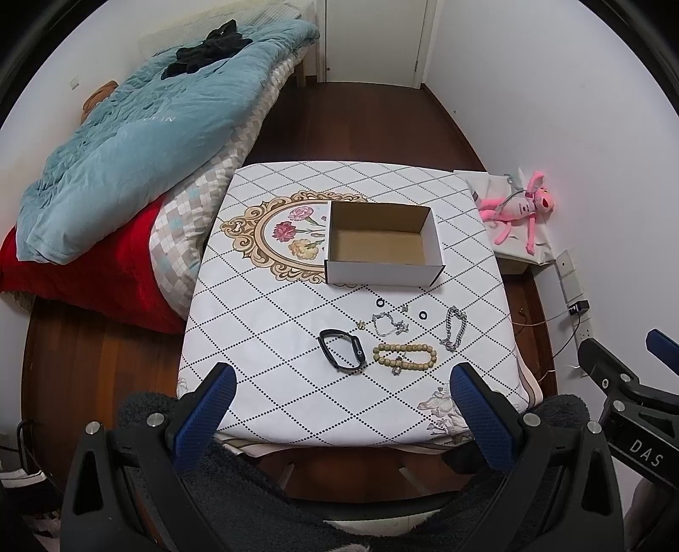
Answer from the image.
Q: When you look at this picture and think about how far things are from the camera, which would you say is nearer, the spot at [380, 325] or the spot at [286, 416]?
A: the spot at [286, 416]
Q: Using depth, how far is the spot at [189, 415] from the spot at [301, 75]?
A: about 2.423 meters
Q: How far does the camera sit from the spot at [490, 370]?
A: about 0.364 meters
Q: What distance is the spot at [301, 75] from the camera at?
A: about 1.630 meters
